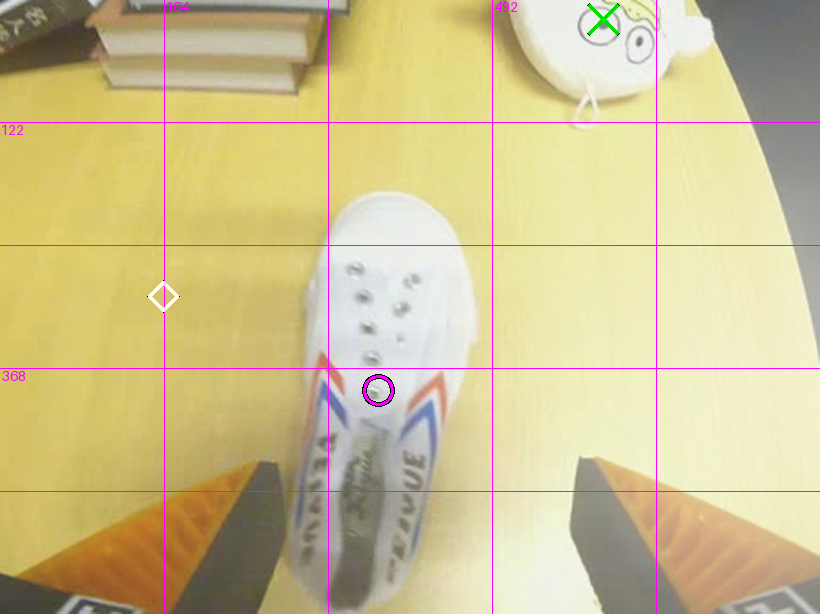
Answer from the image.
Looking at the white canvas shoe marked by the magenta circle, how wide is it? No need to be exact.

7 cm

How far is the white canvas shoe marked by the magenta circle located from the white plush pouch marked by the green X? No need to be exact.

32 cm

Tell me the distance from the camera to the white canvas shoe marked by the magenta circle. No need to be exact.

27 cm

